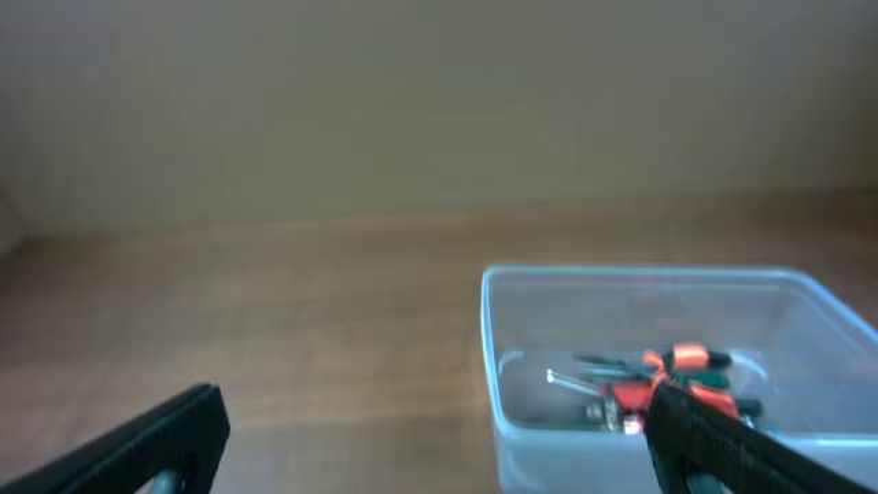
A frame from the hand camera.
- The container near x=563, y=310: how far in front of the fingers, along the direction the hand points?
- about 12.4 inches
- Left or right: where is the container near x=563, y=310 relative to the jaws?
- right
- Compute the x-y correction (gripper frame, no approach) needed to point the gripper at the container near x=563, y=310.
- 5.0 inches right; 7.4 inches down
